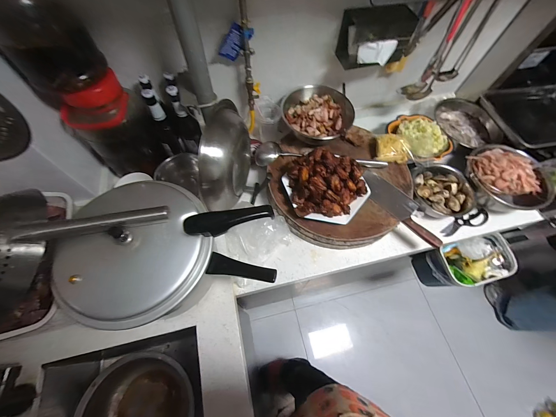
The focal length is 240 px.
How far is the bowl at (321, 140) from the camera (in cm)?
81.6
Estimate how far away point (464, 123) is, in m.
0.910
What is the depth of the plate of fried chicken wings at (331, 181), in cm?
70.3
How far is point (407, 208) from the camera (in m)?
0.728
